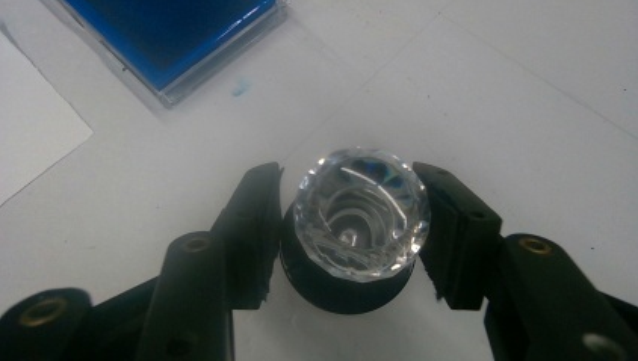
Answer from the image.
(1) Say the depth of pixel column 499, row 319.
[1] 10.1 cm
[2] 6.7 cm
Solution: 2
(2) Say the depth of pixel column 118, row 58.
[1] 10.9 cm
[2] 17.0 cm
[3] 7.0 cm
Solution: 2
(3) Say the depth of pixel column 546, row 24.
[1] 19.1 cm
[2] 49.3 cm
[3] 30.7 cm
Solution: 1
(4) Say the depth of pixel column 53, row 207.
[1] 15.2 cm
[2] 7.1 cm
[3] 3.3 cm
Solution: 1
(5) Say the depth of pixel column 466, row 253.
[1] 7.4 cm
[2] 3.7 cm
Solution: 1
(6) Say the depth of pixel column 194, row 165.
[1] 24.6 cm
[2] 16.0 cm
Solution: 2
